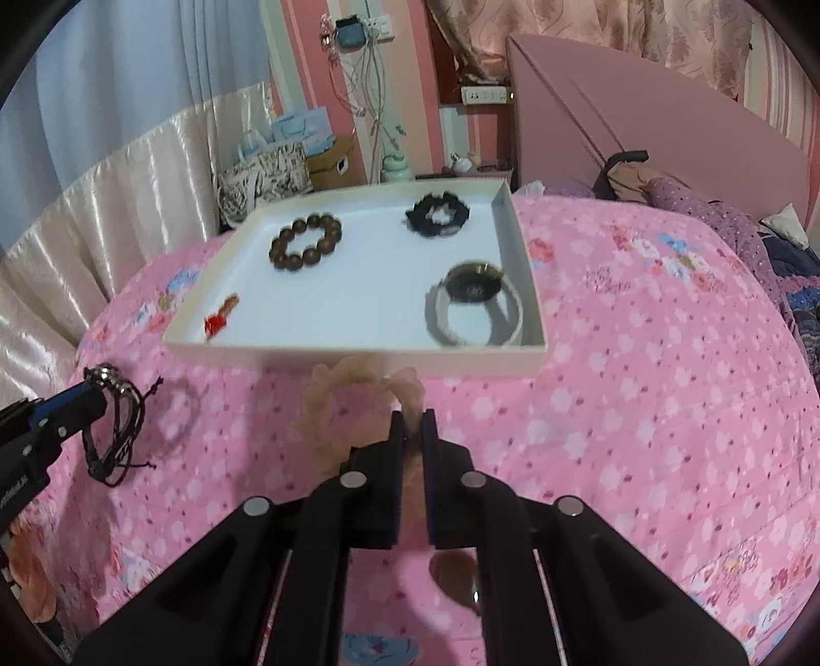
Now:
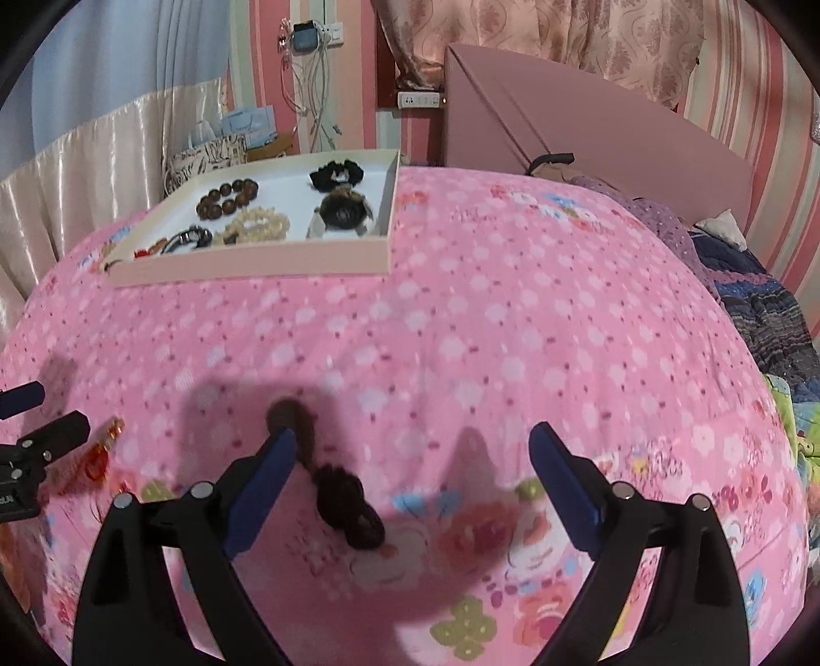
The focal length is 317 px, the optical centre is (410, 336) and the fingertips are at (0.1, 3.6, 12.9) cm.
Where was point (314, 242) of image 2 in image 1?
[466, 351]
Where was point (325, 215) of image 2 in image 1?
[451, 290]
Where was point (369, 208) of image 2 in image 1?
[504, 282]
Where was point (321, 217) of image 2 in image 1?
[447, 292]
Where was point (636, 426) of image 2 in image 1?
[736, 530]
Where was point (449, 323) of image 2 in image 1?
[606, 448]
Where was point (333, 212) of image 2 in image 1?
[462, 288]
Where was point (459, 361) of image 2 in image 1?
[615, 493]
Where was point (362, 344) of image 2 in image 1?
[522, 479]
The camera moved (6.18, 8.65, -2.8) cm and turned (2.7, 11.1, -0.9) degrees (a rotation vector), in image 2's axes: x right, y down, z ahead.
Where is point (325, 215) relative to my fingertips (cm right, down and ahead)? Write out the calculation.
Same point in image 1: (451, 290)
Lens distortion: too large to triangulate
Depth: about 26.5 cm
Right of the camera: about -7.7 cm
Down from the camera: about -10.9 cm
From the fingertips = (right, down, depth) - fingertips = (-7.7, -10.9, 26.5) - (0.1, 3.6, 12.9) = (-7.8, -14.5, 13.6) cm
Would closing now pinch that exact spot? no
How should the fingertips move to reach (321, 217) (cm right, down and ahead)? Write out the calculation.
Same point in image 1: (447, 292)
Lens distortion: too large to triangulate
Depth: about 26.6 cm
Right of the camera: about -8.1 cm
Down from the camera: about -10.8 cm
From the fingertips = (right, down, depth) - fingertips = (-8.1, -10.8, 26.6) - (0.1, 3.6, 12.9) = (-8.2, -14.4, 13.7) cm
Would closing now pinch that exact spot? no
